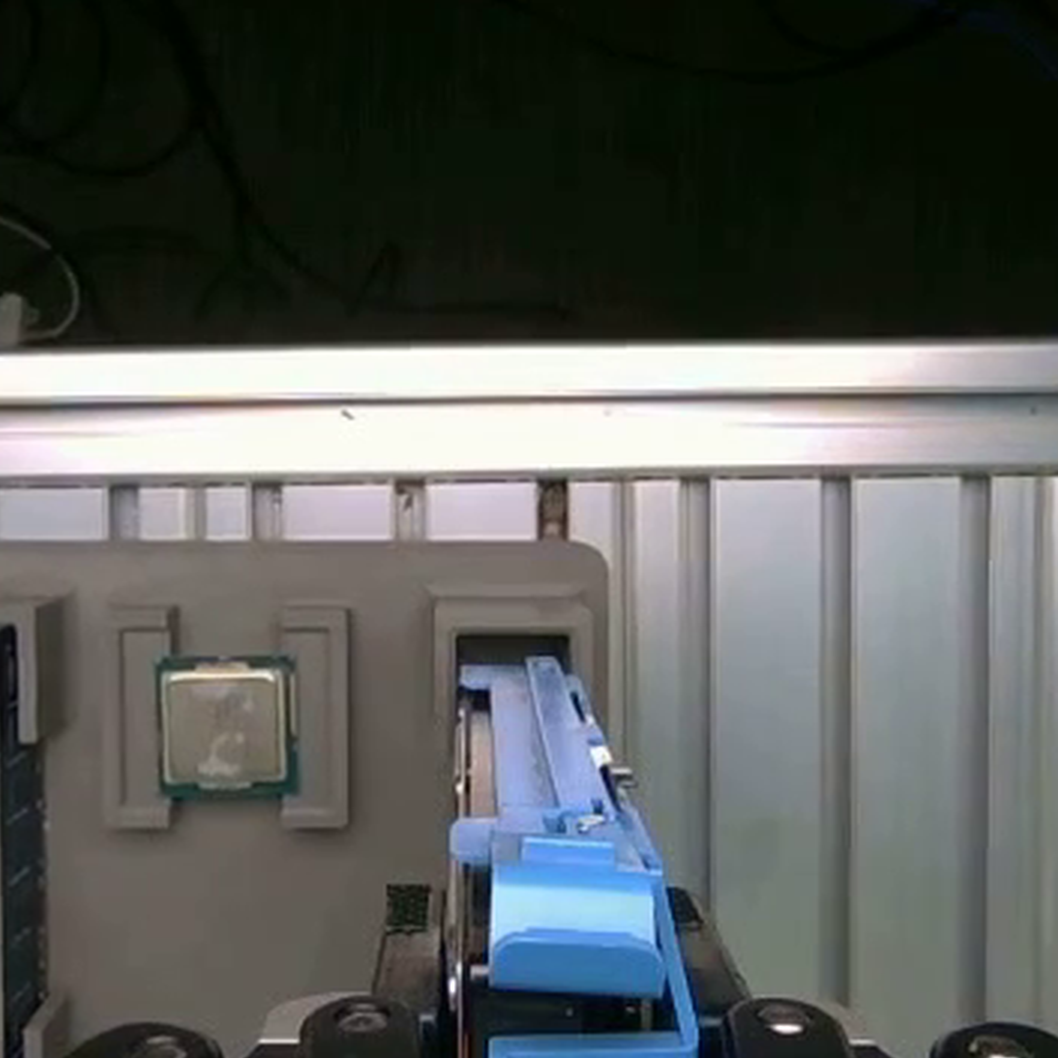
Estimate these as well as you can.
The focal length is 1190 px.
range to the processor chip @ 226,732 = 12.3 in
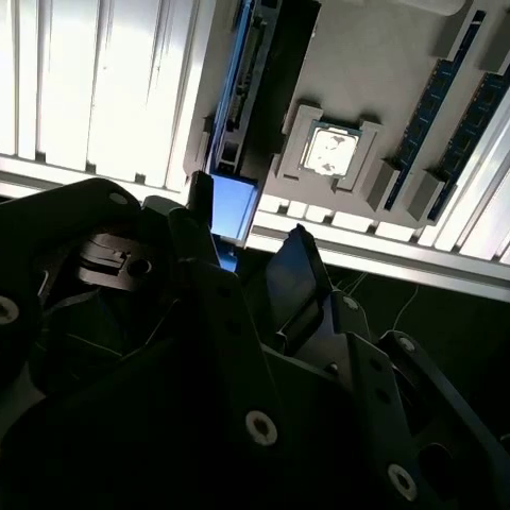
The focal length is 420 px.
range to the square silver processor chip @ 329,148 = 12.0 in
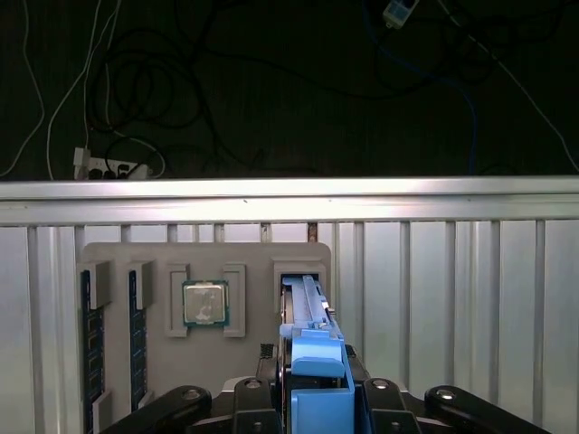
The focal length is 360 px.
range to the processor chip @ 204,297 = 11.3 in
